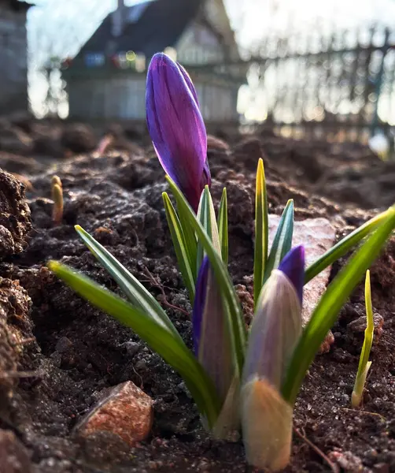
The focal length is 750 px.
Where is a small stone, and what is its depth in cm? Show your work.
Position in the image: (121, 415)
Opposite edges: (77, 426), (152, 406)
Apparent size = sqrt((152 - 77)^2 + (426 - 406)^2) = 78 px
Physical size: about 2.3 cm
Distance = focal length * physical size / apparent size = 750 * 2.3 / 78 = 22.1 cm
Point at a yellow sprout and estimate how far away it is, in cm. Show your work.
Position in the image: (365, 347)
Opposite edges: (356, 407), (368, 270)
Apparent size = sqrt((368 - 356)^2 + (407 - 270)^2) = 138 px
Physical size: about 4.3 cm
Distance = focal length * physical size / apparent size = 750 * 4.3 / 138 = 23.4 cm
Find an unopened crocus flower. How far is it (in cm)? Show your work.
Position in the image: (272, 364)
Opposite edges: (260, 467), (293, 249)
Apparent size = sqrt((293 - 260)^2 + (467 - 249)^2) = 220 px
Physical size: about 6.0 cm
Distance = focal length * physical size / apparent size = 750 * 6.0 / 220 = 20.5 cm
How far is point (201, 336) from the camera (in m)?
0.217
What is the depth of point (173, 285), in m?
0.292
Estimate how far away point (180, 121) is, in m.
0.237
